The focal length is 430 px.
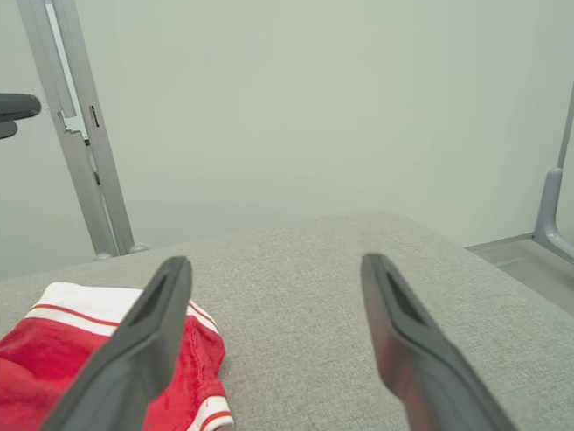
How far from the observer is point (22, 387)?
0.769ft

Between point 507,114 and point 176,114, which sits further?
point 507,114

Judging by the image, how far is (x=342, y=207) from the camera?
36.12 inches

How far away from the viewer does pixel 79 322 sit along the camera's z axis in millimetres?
281

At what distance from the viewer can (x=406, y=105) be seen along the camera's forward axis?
0.878 metres

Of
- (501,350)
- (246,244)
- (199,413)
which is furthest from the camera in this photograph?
(246,244)

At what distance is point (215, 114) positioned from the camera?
0.772 metres

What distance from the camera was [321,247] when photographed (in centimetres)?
48.4

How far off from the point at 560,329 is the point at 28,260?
80.3cm

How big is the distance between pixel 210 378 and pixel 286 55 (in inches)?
25.37

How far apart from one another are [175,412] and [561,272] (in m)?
1.119

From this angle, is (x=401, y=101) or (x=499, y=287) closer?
(x=499, y=287)

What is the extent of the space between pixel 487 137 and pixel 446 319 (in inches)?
28.62

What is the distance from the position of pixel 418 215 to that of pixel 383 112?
25.6 centimetres

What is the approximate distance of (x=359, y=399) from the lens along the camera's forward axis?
0.920 ft

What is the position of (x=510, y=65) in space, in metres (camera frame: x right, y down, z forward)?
(0.456, -0.306, 0.915)

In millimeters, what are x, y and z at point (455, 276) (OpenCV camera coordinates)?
(161, 59, 421)

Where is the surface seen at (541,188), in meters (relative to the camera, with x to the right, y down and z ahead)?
(0.605, -0.063, 1.062)

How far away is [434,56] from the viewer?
85.8cm

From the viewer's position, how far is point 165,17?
694mm

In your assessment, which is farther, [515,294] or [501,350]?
[515,294]

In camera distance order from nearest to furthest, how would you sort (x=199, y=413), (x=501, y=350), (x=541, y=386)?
(x=199, y=413) < (x=541, y=386) < (x=501, y=350)

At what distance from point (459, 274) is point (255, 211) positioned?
1.635ft
